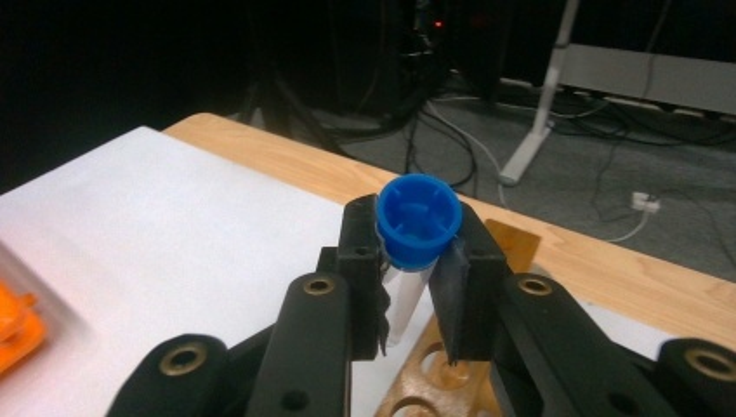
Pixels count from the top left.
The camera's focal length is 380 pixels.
depth to the spot at (x=118, y=153) ... 498 mm
depth to the spot at (x=592, y=54) ... 1332 mm
the spot at (x=412, y=343) distance from lens ... 274 mm
measured distance the spot at (x=613, y=318) to the spot at (x=52, y=388) ... 408 mm
the spot at (x=561, y=141) farther than the spot at (x=52, y=388) by ... 1328 mm
